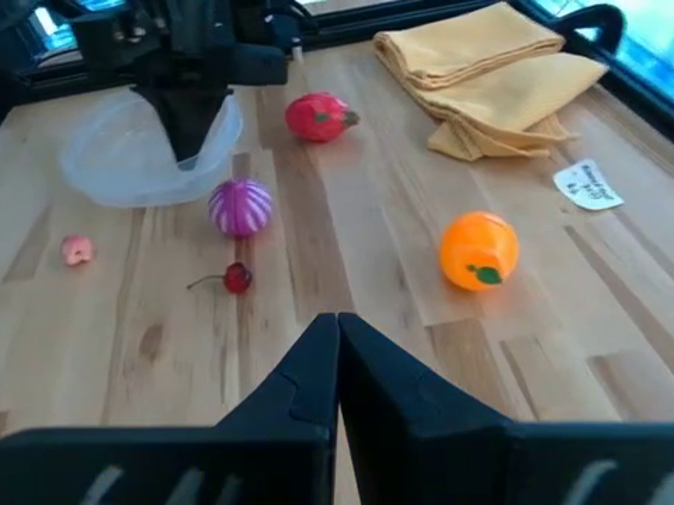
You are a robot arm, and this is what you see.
> What's the camera depth reading for the red fruit at pixel (322, 117)? [inches] Number only.
18.4
> Out of the orange fruit at pixel (478, 247) and the magenta striped fruit at pixel (240, 204), which is closer in?
orange fruit
> Width across the magenta striped fruit at pixel (240, 204), please. [inches] Number only.
2.1
